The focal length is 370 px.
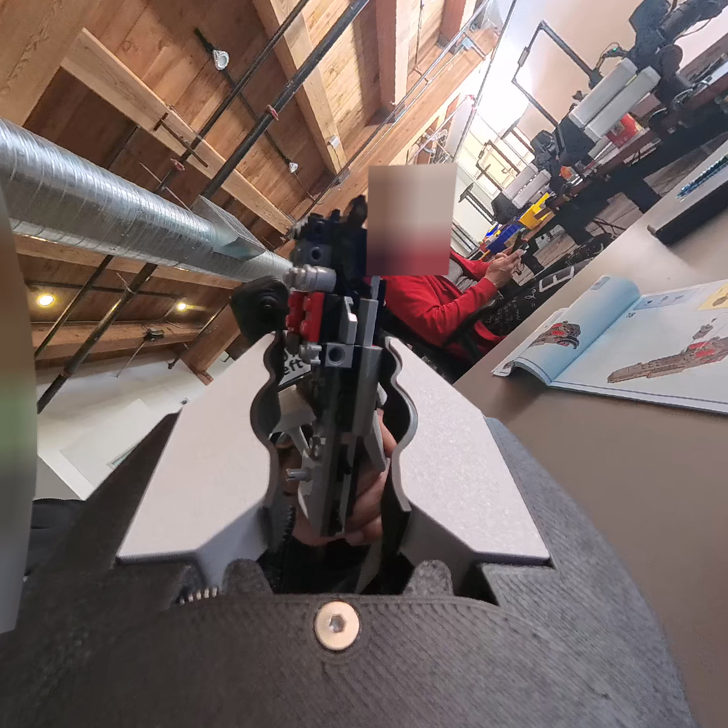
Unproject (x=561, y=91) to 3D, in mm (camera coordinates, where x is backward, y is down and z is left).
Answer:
(-4516, -3130, -2252)

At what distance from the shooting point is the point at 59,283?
3.371m

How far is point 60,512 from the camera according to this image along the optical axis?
0.349m

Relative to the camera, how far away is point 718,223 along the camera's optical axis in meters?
0.393

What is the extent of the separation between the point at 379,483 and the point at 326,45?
382.2cm

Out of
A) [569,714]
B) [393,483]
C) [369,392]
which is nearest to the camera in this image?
[569,714]

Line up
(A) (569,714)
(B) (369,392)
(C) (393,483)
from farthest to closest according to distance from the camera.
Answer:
(B) (369,392) → (C) (393,483) → (A) (569,714)

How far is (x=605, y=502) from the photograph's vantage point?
22.1cm

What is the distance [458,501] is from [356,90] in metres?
6.043

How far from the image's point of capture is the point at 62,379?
11.464 feet

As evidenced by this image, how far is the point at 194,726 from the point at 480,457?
0.218 ft

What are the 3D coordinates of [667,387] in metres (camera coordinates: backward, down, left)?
(-0.257, 0.016, -0.198)

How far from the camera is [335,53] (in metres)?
4.062

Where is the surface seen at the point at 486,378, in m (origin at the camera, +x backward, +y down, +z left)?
(-0.551, 0.023, -0.175)

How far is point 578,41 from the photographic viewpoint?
4589mm

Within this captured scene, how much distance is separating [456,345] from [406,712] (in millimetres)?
1397

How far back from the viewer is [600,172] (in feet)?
4.661

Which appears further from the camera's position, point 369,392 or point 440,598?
point 369,392

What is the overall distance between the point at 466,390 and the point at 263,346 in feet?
1.631

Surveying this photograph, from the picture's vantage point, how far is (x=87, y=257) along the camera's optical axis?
9.795 feet

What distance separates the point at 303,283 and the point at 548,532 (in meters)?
0.096

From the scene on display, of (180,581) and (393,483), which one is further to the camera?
(393,483)
